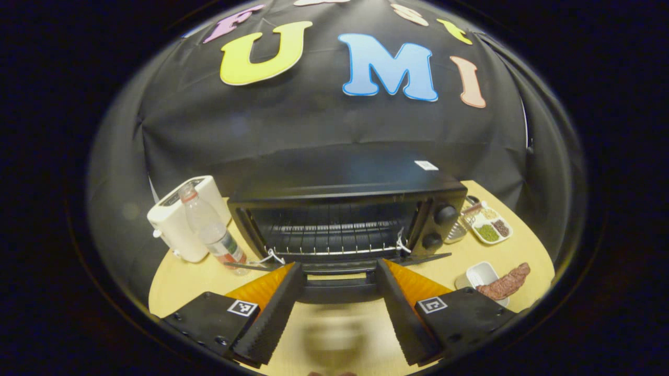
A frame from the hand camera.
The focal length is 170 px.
camera range to the point at column 296, row 183: 22.6 centimeters
the bottle @ column 211, row 235 depth (from camera): 21.2 centimeters
the point at column 249, row 137 depth (from camera): 46.9 centimeters
the point at column 435, row 152 distance from viewpoint: 55.3 centimeters
the point at column 418, row 179 or the point at column 380, row 99 nearer camera: the point at column 418, row 179
estimated depth of the point at column 257, row 135: 47.0 centimeters
